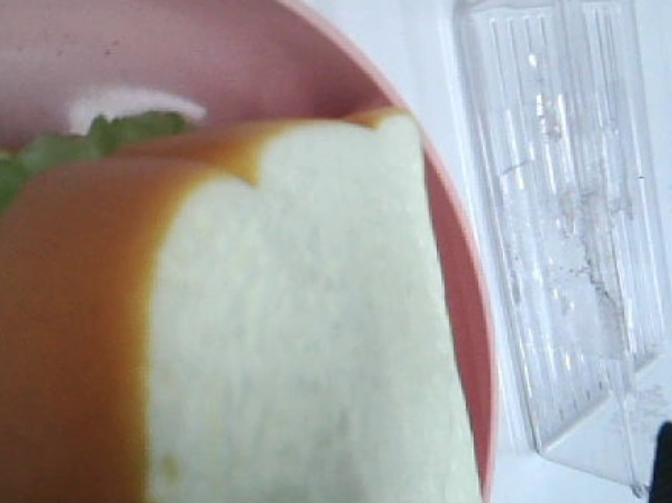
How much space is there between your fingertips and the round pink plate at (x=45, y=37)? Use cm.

The round pink plate at (x=45, y=37) is 11.6 cm away.

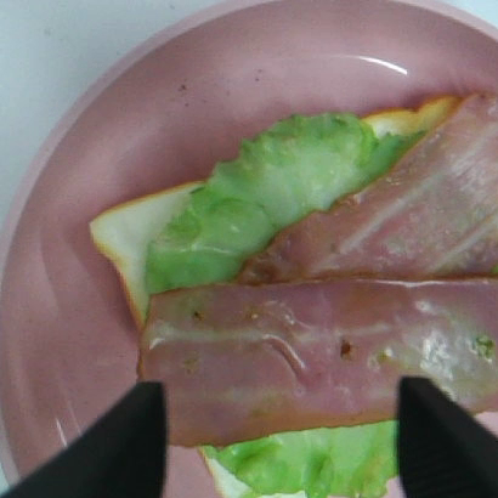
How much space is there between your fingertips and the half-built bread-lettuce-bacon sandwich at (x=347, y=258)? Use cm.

The half-built bread-lettuce-bacon sandwich at (x=347, y=258) is 6.5 cm away.

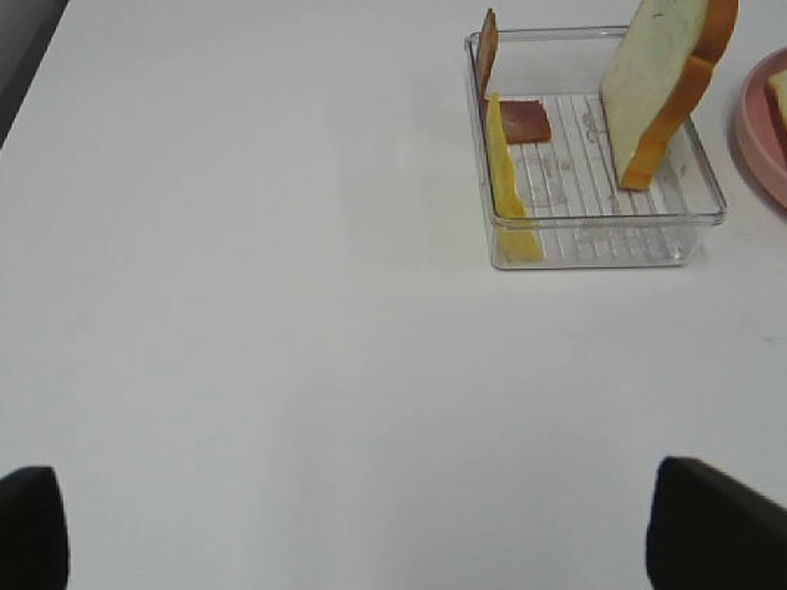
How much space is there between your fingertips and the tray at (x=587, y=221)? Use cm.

The tray at (x=587, y=221) is 33.4 cm away.

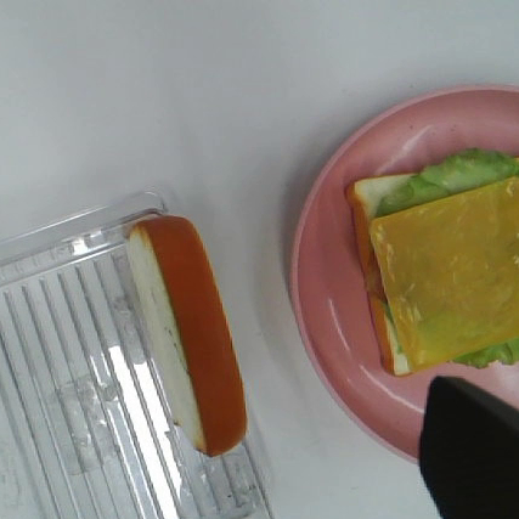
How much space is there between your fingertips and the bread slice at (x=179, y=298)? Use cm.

The bread slice at (x=179, y=298) is 9.6 cm away.

